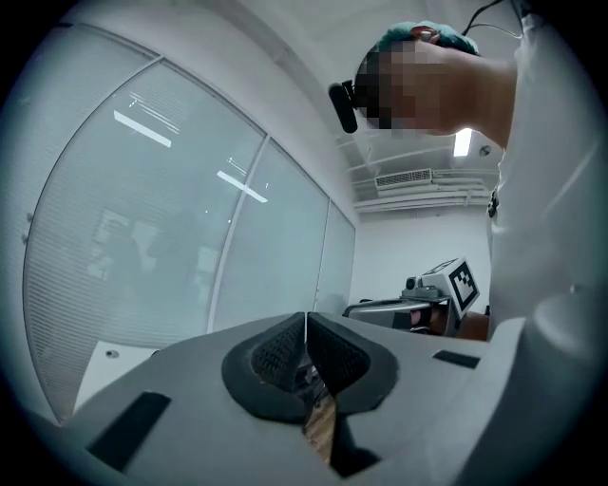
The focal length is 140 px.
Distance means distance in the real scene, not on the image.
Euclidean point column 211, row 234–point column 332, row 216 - 143.5 centimetres
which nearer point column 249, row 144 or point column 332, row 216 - Point column 249, row 144
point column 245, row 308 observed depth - 87.8 centimetres
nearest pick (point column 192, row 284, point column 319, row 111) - Point column 192, row 284
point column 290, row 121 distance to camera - 118.5 centimetres
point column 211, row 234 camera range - 72.1 centimetres
